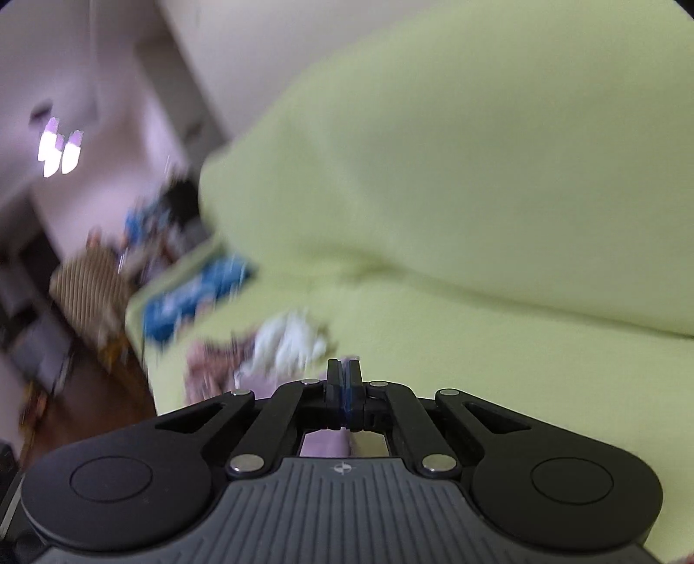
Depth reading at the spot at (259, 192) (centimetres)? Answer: 78.9 cm
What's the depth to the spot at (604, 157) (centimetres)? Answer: 20.5 cm
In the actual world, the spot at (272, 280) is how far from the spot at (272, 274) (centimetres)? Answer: 2.7 cm
